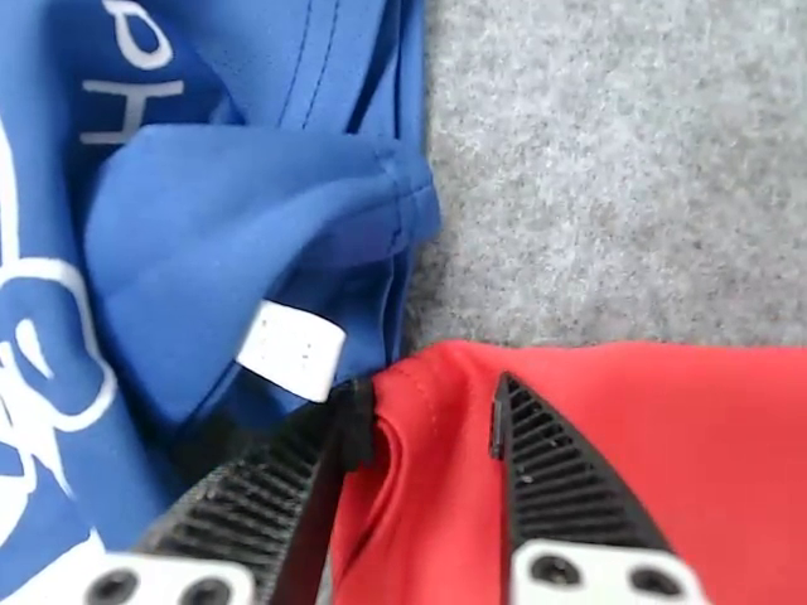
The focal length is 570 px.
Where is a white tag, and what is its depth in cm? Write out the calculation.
Pixel: (291, 352)
Endpoints: (248, 329), (336, 368)
Apparent span = sqrt((336 - 248)^2 + (368 - 329)^2) = 96 px
Physical span: about 1.6 cm
Distance = focal length * physical span / apparent span = 570 * 1.6 / 96 = 9.5 cm
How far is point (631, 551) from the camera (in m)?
0.076
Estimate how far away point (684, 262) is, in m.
0.131
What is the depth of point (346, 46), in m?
0.126
